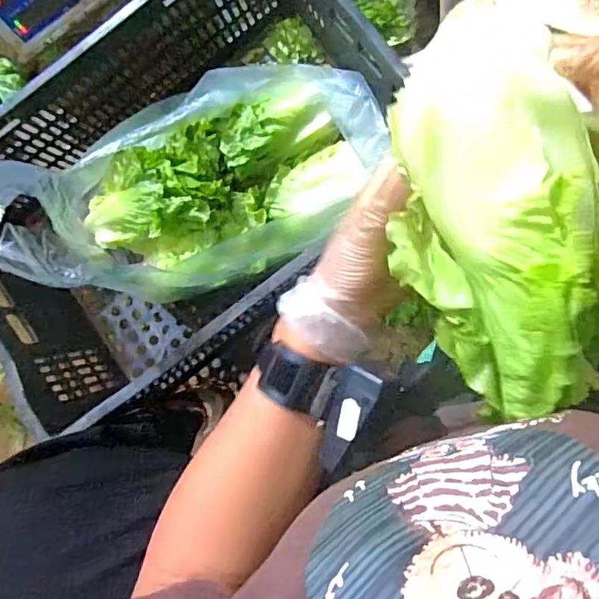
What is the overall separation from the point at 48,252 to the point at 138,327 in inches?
13.82

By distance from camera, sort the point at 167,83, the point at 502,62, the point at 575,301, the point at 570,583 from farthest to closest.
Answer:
the point at 167,83
the point at 575,301
the point at 502,62
the point at 570,583

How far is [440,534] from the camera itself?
0.209 meters

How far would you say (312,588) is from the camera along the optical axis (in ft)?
0.695

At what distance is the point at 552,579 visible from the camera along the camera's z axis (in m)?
0.181

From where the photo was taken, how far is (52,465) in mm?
546

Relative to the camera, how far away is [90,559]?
21.89 inches

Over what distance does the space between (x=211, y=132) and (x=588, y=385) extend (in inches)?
23.09

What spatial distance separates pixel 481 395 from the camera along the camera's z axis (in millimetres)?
279

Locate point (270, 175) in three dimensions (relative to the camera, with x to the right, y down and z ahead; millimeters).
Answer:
(-39, -181, 732)

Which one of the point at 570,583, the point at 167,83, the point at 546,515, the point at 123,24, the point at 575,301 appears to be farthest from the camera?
the point at 167,83

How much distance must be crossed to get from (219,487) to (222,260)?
386 mm

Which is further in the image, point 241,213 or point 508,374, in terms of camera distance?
point 241,213

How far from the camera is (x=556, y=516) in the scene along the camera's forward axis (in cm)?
19.5

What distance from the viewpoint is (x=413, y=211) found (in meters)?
0.270

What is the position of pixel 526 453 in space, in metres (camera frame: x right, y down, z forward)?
(0.097, 0.065, 0.220)

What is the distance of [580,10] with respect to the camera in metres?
0.329

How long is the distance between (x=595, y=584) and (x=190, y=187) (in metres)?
0.597

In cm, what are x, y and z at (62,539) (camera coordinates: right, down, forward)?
(-22.7, 23.0, 54.2)

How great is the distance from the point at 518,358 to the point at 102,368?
2.197 ft

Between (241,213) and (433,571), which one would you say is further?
(241,213)

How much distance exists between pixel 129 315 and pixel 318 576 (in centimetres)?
69.2
